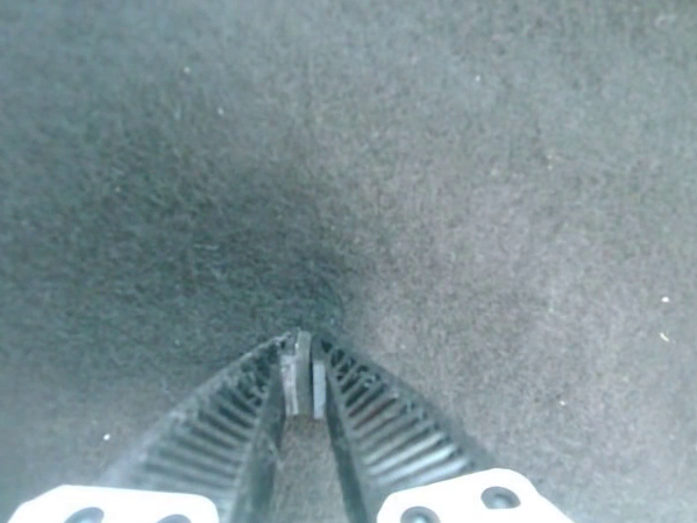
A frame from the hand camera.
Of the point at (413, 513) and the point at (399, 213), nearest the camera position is the point at (413, 513).
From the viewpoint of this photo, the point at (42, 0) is 11.4 centimetres away.
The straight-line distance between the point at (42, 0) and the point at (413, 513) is 12.7 centimetres.
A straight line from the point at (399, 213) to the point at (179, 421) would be 6.8 centimetres long.
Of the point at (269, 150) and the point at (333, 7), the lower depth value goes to the point at (333, 7).
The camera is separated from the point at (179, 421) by 10.6 centimetres.
